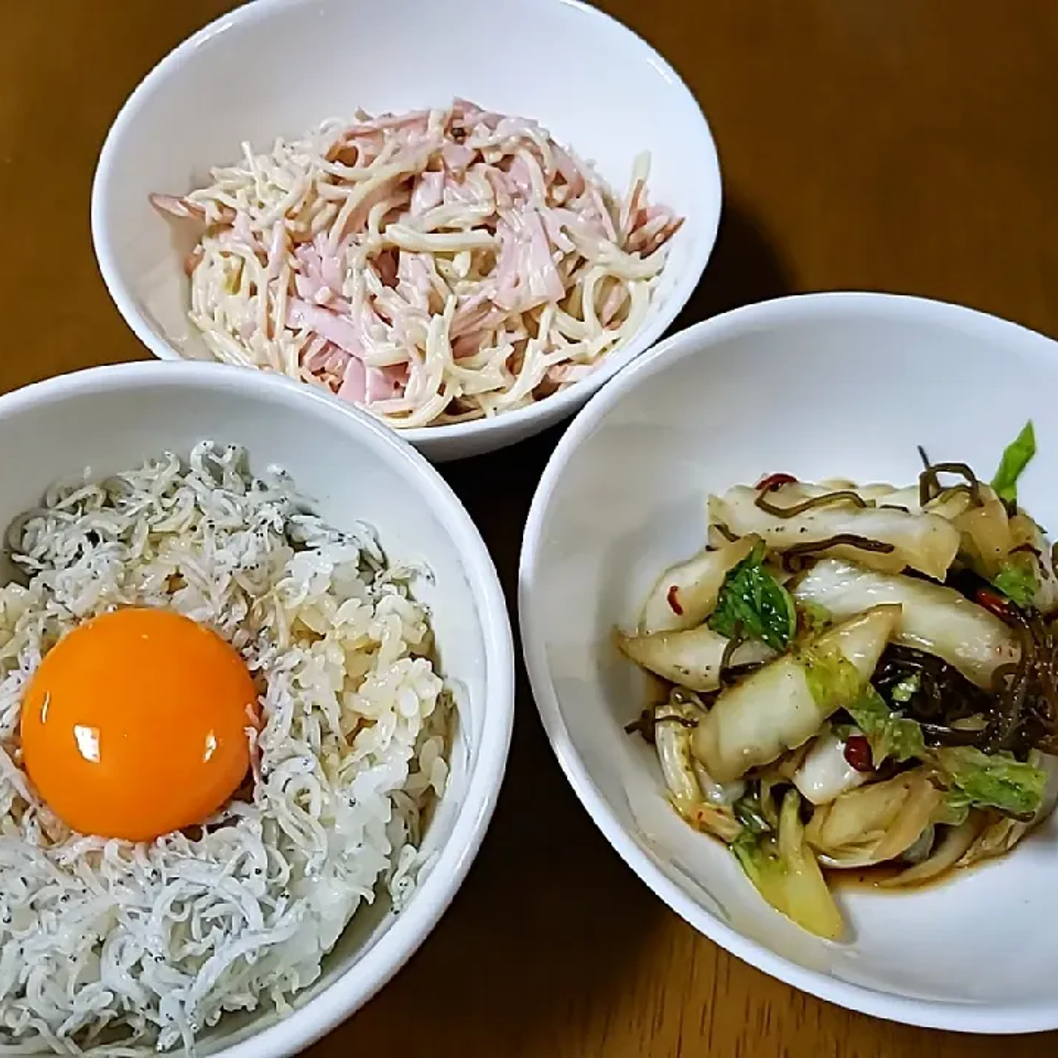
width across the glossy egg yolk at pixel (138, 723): 4 cm.
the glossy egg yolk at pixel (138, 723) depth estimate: 31 cm.
